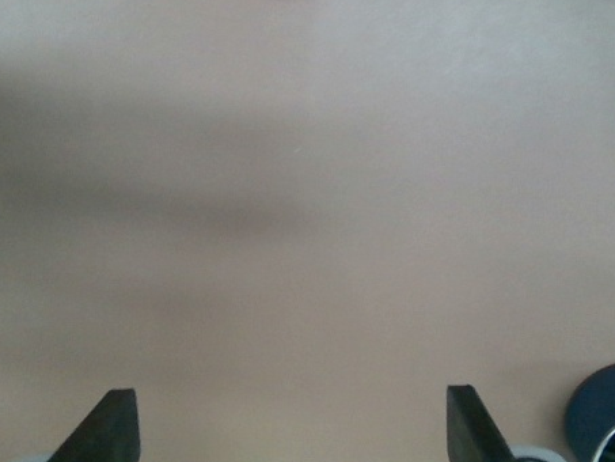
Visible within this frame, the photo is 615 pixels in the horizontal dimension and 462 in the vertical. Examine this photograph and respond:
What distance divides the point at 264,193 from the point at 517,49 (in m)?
0.30

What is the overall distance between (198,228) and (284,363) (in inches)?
7.59

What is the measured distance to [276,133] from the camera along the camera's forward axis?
562mm

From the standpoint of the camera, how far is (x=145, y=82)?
557mm

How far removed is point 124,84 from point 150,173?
98 millimetres

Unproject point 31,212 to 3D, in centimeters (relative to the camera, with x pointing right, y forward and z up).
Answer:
(-31.7, 61.5, 2.2)

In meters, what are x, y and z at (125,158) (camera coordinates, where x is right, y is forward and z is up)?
(-0.201, 0.585, 0.081)

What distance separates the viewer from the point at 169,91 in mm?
558

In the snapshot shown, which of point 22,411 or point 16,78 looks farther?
point 22,411

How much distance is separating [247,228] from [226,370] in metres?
0.18

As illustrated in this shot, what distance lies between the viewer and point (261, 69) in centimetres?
54.2

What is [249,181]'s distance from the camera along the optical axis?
22.84 inches

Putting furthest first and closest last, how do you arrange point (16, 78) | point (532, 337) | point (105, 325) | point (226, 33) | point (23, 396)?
1. point (23, 396)
2. point (105, 325)
3. point (532, 337)
4. point (16, 78)
5. point (226, 33)

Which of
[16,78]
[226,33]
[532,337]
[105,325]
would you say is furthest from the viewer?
[105,325]

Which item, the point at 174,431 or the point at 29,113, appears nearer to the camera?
the point at 29,113

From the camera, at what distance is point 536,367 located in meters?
0.62

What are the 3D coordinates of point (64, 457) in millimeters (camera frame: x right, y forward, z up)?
(-53, 119, -49)

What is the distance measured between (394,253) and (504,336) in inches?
6.49

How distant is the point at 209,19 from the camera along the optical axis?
532 mm

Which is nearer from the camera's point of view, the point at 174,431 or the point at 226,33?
the point at 226,33

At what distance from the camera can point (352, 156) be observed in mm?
561

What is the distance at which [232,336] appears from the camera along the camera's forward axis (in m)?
0.64

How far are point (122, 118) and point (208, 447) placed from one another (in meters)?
0.42
